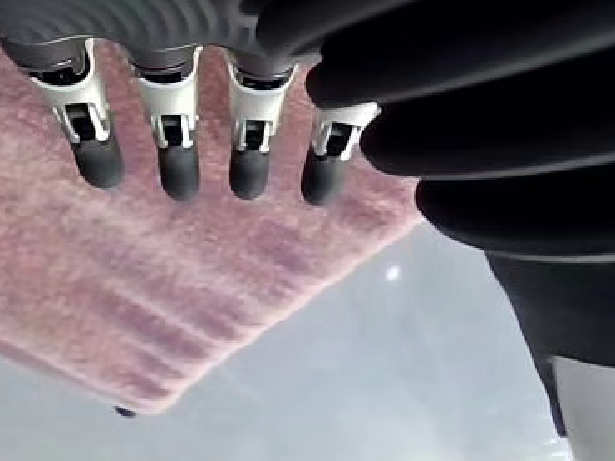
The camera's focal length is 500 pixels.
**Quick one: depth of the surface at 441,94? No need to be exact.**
7 centimetres

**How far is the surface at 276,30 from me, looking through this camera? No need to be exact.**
7 centimetres

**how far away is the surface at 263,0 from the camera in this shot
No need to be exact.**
7 centimetres

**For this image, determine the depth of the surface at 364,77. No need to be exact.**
7 centimetres

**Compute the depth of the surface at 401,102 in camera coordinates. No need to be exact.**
7 centimetres

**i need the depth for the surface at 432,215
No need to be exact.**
8 centimetres

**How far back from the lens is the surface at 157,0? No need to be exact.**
7 centimetres

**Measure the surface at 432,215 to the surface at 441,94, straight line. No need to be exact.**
2 centimetres

